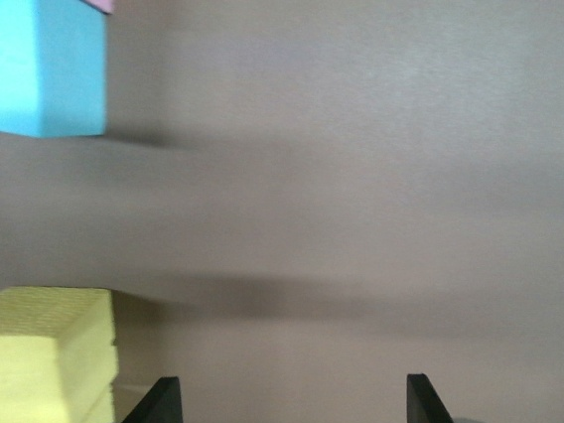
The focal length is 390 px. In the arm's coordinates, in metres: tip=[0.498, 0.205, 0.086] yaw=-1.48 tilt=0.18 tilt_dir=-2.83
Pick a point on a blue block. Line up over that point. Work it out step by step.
Blue block: at (52, 39)
Spot straight below the gripper: (296, 290)
Error right in the image: about -0.097 m
Error up in the image: about 0.139 m
Image right, in the arm's axes = (cos(yaw), sin(yaw)) = (cos(-1.48), sin(-1.48)) = (0.091, -0.996)
Image up, in the arm's axes = (-sin(yaw), cos(yaw)) = (0.996, 0.091)
Move = error right * image right + error up * image up = -0.097 * (0.091, -0.996) + 0.139 * (0.996, 0.091) = (0.130, 0.109) m
Goal = tip + move = (0.498, 0.205) + (0.130, 0.109) = (0.628, 0.314) m
Distance to move = sqrt(0.130^2 + 0.109^2) = 0.170 m
Already lined up (within 0.02 m)? 0.170 >= 0.02, so no
